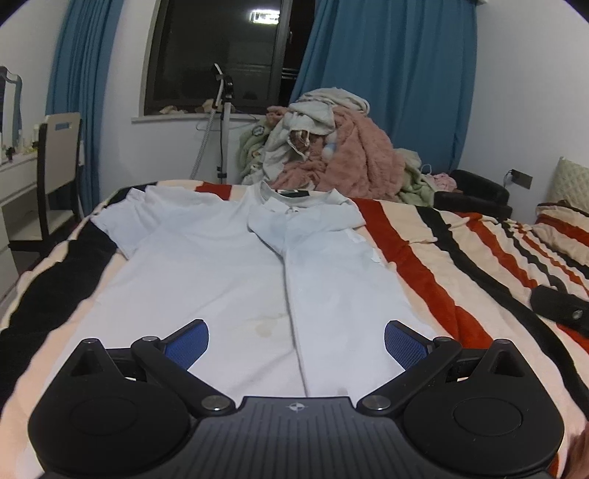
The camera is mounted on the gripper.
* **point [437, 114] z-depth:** 175.3 cm
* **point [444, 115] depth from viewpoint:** 176.6 cm
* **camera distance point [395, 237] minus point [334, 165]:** -61.6 cm
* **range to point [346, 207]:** 61.5 cm
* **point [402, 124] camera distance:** 175.6 cm
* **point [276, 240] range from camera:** 45.8 cm
